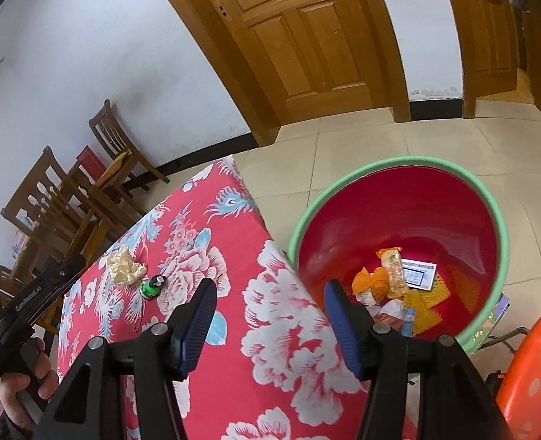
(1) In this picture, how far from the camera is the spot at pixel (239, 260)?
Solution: That's 249 millimetres.
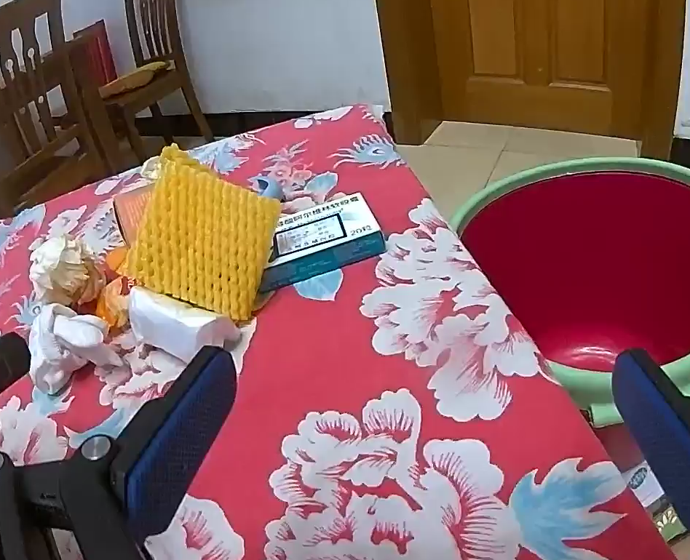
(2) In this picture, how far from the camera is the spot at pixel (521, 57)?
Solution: That's 1345 millimetres.
